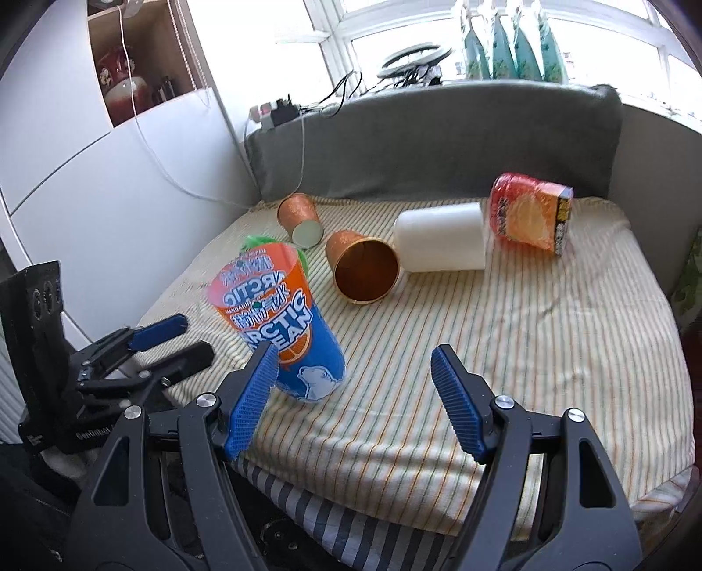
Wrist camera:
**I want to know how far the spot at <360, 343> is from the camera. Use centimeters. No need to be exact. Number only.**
25

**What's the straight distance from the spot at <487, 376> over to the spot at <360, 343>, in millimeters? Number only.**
119

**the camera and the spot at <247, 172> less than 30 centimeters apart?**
No.

